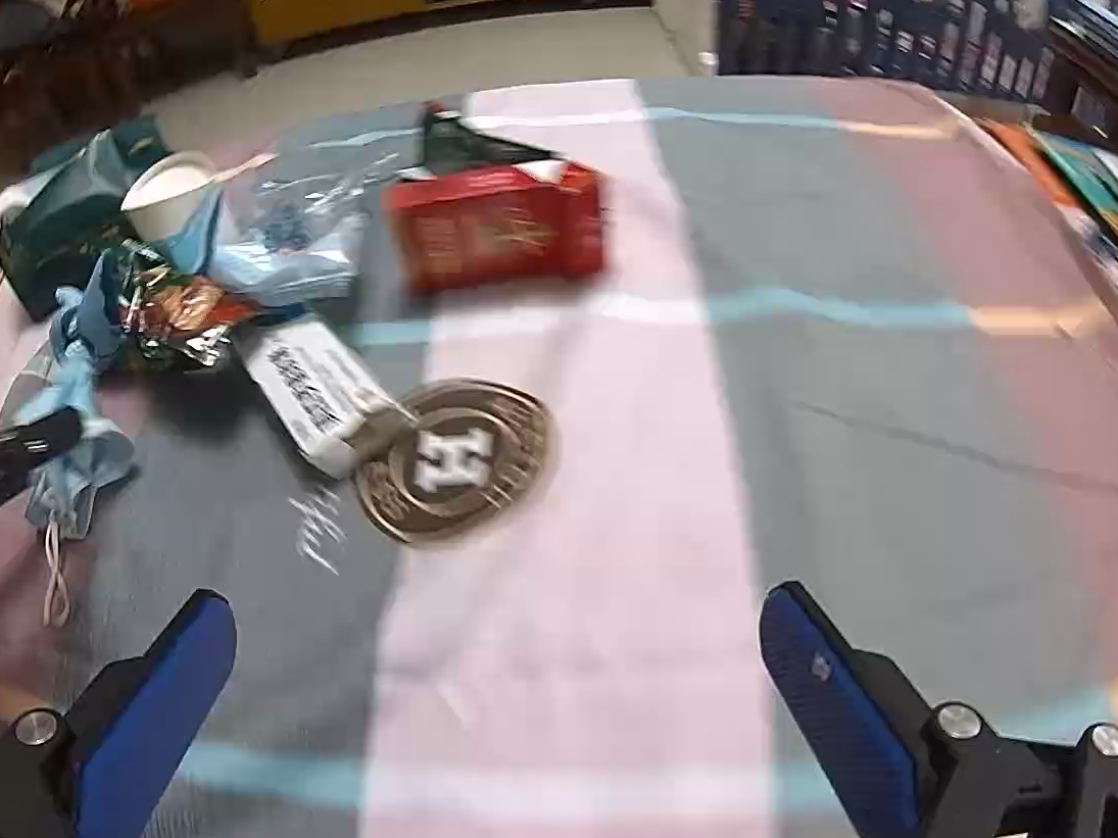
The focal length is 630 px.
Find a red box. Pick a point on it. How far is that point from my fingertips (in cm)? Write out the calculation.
Where the fingertips would meet: pixel (508, 585), depth ≈ 12.9 cm
Red box: pixel (501, 222), depth ≈ 28.5 cm
Ahead = object depth − fingertip depth = 28.5 − 12.9 = 15.6 cm
Right of the fingertips ≈ -0.2 cm
Down from the fingertips ≈ -12.5 cm
Distance = √(ahead² + right² + down²) = √(15.6² + (-0.2)² + (-12.5)²) = 20.0 cm
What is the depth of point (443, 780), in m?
0.175
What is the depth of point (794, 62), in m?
1.248
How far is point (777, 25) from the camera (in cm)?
117.5
